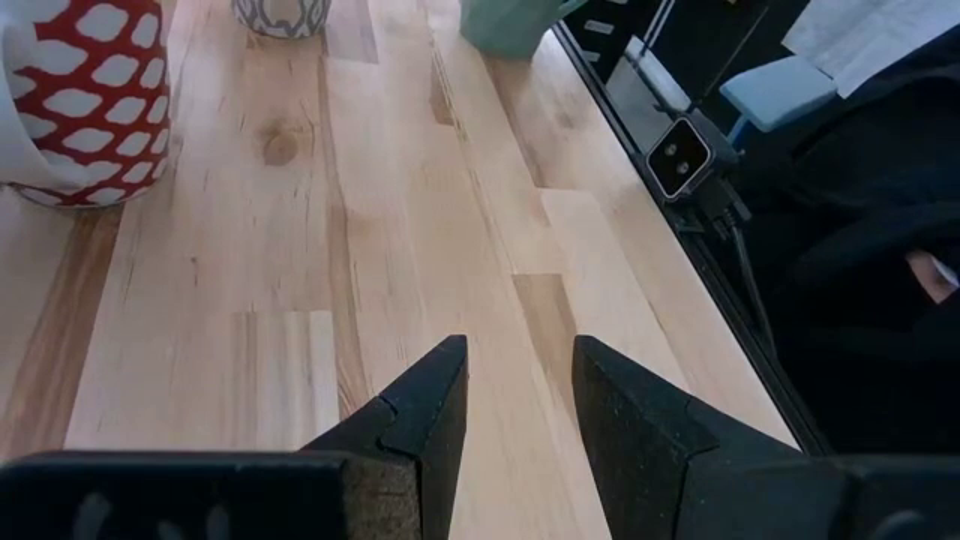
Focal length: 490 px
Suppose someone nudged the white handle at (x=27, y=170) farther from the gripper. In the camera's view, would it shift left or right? left
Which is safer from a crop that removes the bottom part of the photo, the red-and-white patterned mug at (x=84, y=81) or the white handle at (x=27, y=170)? the red-and-white patterned mug
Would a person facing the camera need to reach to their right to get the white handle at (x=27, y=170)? yes
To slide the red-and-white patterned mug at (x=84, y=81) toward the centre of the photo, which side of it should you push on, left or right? left
